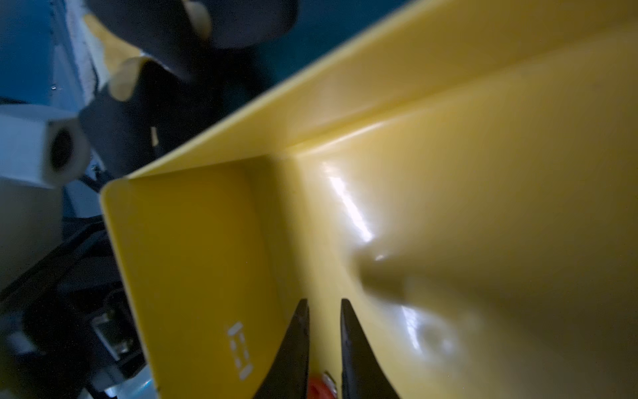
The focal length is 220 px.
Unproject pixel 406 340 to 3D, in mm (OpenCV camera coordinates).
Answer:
(39, 60, 97)

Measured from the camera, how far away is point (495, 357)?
8.0 cm

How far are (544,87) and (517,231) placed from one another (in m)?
0.039

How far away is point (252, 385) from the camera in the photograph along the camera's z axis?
4.42 inches

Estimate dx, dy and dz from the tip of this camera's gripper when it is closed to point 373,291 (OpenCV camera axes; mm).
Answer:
(25, -9, 6)

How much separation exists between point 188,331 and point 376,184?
0.324 feet

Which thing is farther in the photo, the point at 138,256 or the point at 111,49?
the point at 111,49

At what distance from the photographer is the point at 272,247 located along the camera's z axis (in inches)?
5.23

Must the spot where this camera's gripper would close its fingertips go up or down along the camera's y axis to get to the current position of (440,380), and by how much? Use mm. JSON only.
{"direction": "down", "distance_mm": 21}

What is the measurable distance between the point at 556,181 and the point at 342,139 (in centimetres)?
6.9

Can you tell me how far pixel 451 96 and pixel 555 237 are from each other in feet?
0.163

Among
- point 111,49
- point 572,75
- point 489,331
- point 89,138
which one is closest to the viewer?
point 572,75

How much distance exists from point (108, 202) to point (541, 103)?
143mm

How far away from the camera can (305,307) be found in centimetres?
9.2

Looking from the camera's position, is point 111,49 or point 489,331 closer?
point 489,331

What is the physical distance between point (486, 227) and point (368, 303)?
0.058 metres

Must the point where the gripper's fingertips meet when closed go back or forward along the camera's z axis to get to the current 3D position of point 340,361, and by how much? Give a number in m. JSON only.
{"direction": "forward", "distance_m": 0.025}

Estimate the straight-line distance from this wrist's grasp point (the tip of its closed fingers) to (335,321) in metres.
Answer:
0.027

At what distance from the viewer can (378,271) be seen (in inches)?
3.88

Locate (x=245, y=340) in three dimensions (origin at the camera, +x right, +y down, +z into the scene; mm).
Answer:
(-37, 71, 114)

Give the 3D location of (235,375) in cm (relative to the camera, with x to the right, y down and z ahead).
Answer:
(-3.9, 8.2, 10.7)

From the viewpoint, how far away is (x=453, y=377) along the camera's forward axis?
89mm

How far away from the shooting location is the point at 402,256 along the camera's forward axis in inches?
3.60

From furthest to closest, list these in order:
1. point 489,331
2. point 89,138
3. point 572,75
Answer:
1. point 89,138
2. point 489,331
3. point 572,75

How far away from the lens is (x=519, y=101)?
0.209 ft

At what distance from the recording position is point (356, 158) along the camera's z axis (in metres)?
0.095

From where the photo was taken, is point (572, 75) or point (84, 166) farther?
point (84, 166)
